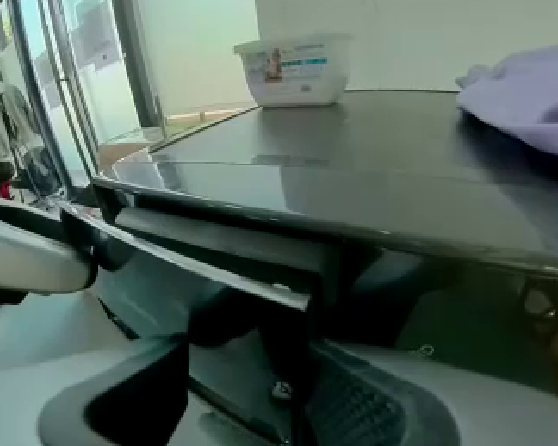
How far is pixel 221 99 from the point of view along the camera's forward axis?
1.223 m

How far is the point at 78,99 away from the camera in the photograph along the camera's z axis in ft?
5.026

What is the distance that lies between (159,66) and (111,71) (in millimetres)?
458

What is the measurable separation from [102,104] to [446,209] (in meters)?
2.153

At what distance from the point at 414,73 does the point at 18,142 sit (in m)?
3.105

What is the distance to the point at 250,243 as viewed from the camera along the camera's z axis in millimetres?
106

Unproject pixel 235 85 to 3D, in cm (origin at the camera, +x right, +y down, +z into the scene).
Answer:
(-20.4, -67.1, 115.1)

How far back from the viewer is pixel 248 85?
34.9 cm

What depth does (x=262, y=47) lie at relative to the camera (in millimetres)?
303

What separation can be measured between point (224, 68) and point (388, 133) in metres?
1.234

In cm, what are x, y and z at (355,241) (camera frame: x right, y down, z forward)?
(2.9, 0.7, 9.8)

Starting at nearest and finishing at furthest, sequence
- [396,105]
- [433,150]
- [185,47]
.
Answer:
[433,150] < [396,105] < [185,47]

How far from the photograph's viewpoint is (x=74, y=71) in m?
1.428

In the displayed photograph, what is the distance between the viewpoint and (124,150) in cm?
107.8

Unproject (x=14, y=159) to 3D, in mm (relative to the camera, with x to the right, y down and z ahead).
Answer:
(-2539, -602, 1728)

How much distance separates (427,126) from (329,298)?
0.144m

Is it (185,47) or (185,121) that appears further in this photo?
(185,121)

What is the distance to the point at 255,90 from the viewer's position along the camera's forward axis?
349 mm

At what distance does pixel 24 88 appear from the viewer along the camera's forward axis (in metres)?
1.666

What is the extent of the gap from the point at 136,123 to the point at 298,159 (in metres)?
1.802

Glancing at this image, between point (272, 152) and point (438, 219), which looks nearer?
point (438, 219)

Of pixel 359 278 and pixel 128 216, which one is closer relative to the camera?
pixel 359 278

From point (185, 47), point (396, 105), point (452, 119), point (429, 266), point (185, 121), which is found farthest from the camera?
point (185, 121)
